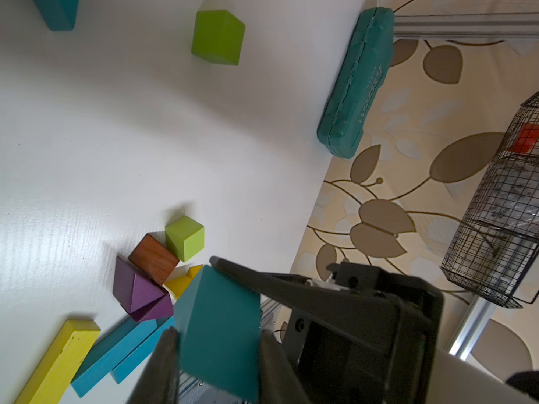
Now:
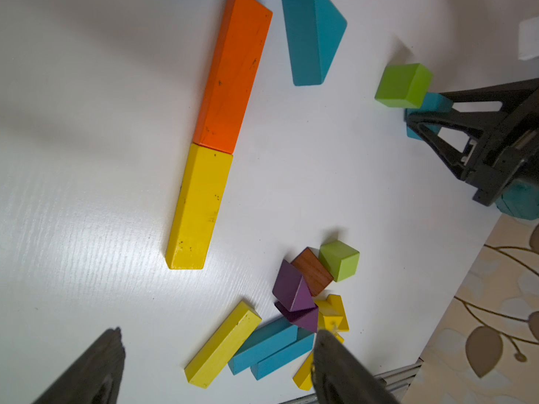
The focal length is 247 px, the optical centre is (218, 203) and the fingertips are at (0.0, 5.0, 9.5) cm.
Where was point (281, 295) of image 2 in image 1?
[122, 296]
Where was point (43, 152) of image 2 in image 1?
out of view
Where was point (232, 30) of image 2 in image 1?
out of view
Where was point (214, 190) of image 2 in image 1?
out of view
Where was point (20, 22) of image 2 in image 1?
out of view
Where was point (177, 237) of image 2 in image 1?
out of view
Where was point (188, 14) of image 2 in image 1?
out of view
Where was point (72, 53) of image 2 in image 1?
out of view
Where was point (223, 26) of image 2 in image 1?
out of view
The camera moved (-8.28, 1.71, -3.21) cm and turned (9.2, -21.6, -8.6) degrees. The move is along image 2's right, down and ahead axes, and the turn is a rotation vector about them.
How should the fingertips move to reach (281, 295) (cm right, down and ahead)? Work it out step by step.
In image 1: (122, 296)
Lens distortion: small
With the camera's turn undone = (122, 296) rotated by (-9.2, 21.6, 8.6) degrees = (201, 326)
Disparity in x = 201 - 281 = -80 px
Pixels from centre = 201 - 218 = -17 px
Depth = (focal length × move right - pixels from centre × move ahead) / disparity = (247 × (-8.28) - (-17) × (-3.21)) / (-80) = (-2045.16 - 54.57) / (-80) = -2099.73 / (-80) = 26.2 cm
Right of the camera ≈ 6.8 cm
Down from the camera ≈ 9.1 cm
From the fingertips = (right, down, depth) - fingertips = (6.8, 9.1, 26.2) - (0.0, 5.0, 9.5) = (6.8, 4.1, 16.7) cm
Between the fingers? no
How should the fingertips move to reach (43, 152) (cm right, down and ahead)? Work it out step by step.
In image 1: out of view, so can't triangulate
Depth by eye ≈ 14.1 cm
Right of the camera ≈ -10.0 cm
Down from the camera ≈ -2.7 cm
From the fingertips = (right, down, depth) - fingertips = (-10.0, -2.7, 14.1) - (0.0, 5.0, 9.5) = (-10.0, -7.7, 4.6) cm
Between the fingers? no
